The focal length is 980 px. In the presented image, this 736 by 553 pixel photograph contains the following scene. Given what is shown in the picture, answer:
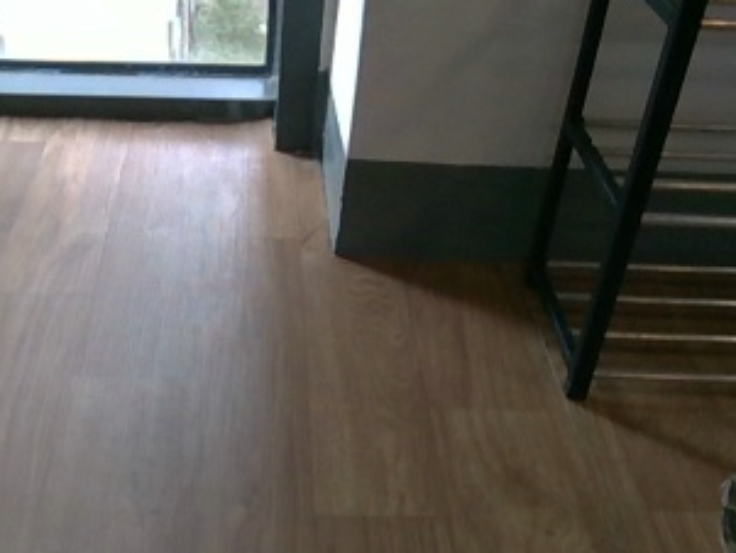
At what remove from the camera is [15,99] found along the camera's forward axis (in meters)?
1.278

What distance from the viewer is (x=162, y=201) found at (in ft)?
3.638

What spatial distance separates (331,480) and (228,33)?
0.820 meters

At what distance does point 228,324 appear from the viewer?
0.918 metres

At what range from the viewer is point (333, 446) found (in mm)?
795

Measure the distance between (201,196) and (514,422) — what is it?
471mm

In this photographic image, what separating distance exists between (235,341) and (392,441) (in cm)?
18.3

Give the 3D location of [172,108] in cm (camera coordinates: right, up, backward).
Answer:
(-26.6, 22.7, -130.2)

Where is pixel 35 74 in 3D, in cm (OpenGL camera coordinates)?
(-47.2, 28.8, -133.8)

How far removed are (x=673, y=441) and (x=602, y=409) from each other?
0.200 ft

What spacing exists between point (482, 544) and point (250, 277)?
382 millimetres

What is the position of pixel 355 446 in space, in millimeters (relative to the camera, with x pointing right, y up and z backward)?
(-12, -138, -798)

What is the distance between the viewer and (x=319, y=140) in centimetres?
124.2

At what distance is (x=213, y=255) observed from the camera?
102.0 centimetres

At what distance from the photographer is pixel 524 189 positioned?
3.266 ft

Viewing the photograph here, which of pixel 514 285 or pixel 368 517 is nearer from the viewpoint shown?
pixel 368 517

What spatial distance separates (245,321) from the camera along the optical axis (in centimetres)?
92.4

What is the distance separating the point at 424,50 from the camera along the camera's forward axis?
904 millimetres
